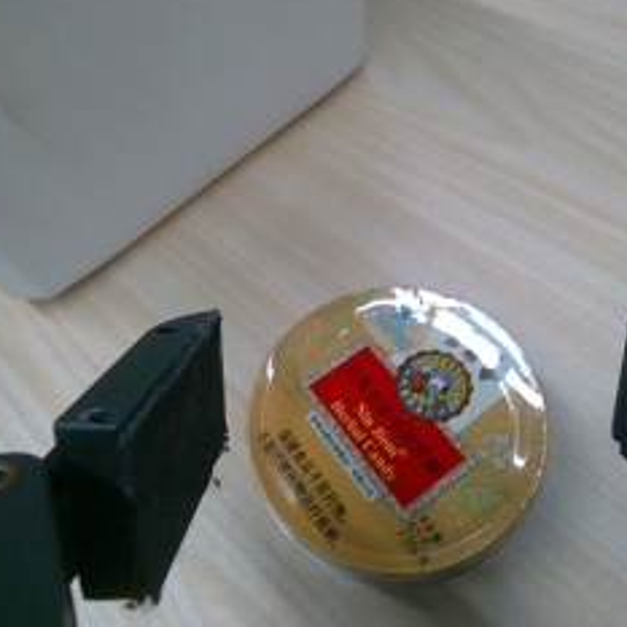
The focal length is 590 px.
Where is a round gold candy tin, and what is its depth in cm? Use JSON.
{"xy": [396, 421], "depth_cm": 13.4}
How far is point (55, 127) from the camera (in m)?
0.146
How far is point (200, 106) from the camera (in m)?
0.179
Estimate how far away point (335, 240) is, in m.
0.192
